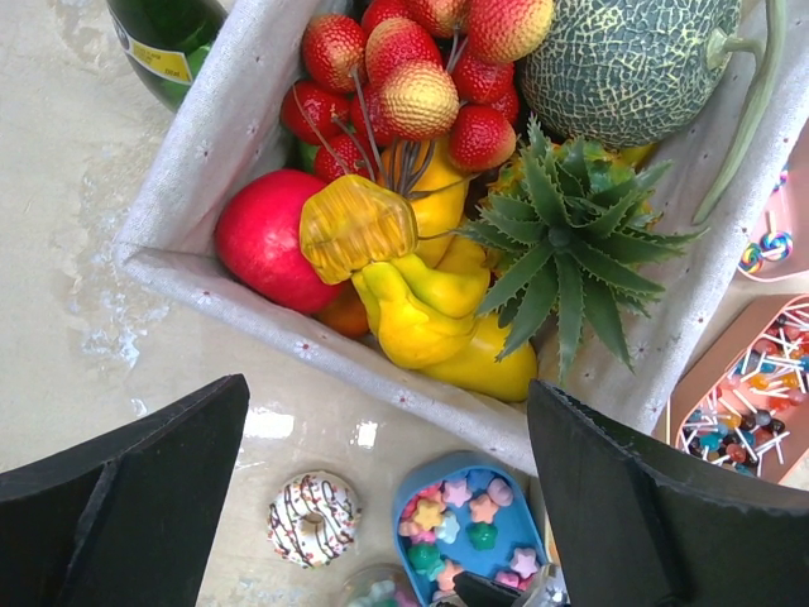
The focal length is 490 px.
the blue tray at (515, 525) lateral side vs the fingertips: Right.
the sprinkled doughnut at (312, 519) lateral side vs the fingertips: Left.
